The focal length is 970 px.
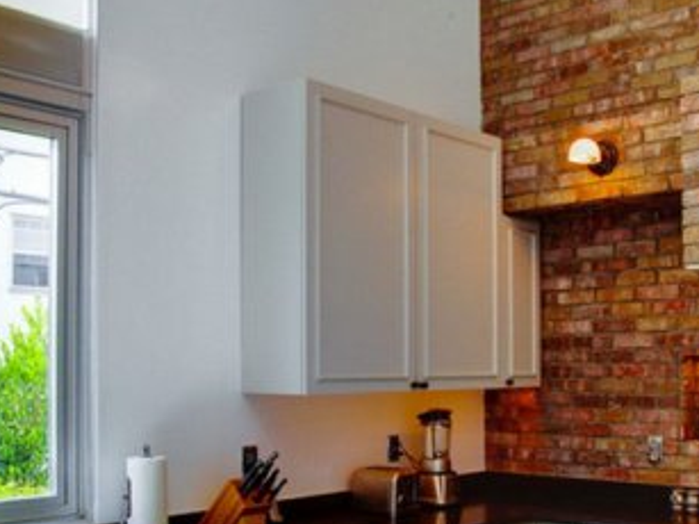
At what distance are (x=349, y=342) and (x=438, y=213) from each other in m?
0.80

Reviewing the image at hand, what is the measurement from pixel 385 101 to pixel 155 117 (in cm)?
116

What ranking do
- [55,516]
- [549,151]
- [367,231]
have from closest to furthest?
[55,516] → [367,231] → [549,151]

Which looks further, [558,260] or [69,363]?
[558,260]

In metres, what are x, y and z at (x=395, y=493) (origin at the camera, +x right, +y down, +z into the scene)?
(0.19, 0.95, 3.88)

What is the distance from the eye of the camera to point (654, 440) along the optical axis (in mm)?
4160

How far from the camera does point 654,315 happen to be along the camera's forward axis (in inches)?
166

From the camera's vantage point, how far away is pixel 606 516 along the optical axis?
3.88 m

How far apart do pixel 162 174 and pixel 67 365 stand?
0.75 m

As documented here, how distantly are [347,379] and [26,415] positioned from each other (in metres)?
1.12

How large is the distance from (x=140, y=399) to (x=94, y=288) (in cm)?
41

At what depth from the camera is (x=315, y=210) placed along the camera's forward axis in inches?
140

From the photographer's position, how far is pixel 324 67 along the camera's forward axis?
4.13 meters

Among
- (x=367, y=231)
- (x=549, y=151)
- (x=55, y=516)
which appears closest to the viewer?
(x=55, y=516)

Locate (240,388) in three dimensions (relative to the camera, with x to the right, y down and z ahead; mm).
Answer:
(-408, 483, 3664)

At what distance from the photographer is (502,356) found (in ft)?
14.2

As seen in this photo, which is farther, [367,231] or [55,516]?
[367,231]

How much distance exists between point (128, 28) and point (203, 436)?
1.45 metres

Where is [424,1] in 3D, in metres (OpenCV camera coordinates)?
(0.36, -1.20, 4.64)

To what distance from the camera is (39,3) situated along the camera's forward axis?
3330mm

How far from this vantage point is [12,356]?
125 inches

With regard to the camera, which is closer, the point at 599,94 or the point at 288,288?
the point at 288,288

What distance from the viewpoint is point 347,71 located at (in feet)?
13.9
